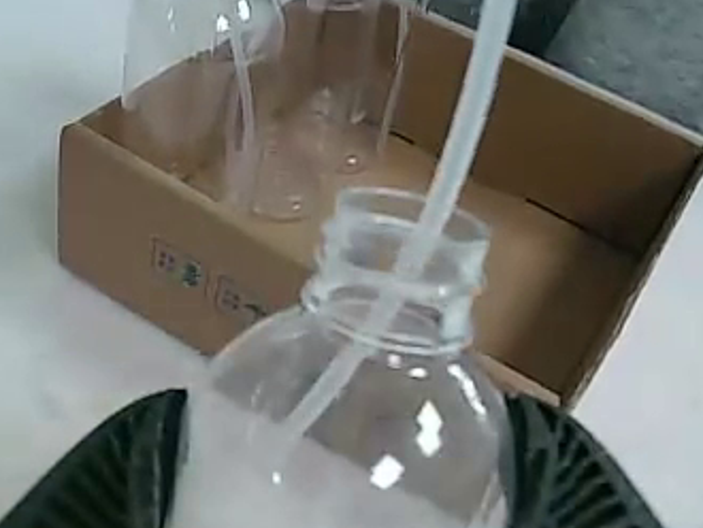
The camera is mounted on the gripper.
Between the spot at 623,367 and the brown cardboard box near 169,248, which is nearer the lens?
Of the spot at 623,367 and the brown cardboard box near 169,248, the one nearer the lens is the brown cardboard box near 169,248.
Camera-to-spot at 11,354 range?
The range from the camera to the spot at 11,354 is 0.293 m.
From the camera's point of view, which is nearer: the spot at 15,456 or the spot at 574,69?
Looking at the spot at 15,456 and the spot at 574,69, what sits nearer the lens is the spot at 15,456.
Estimate the distance between the camera and the spot at 531,188.
In this image, the depth of the spot at 531,188 is roughly 0.378 m.
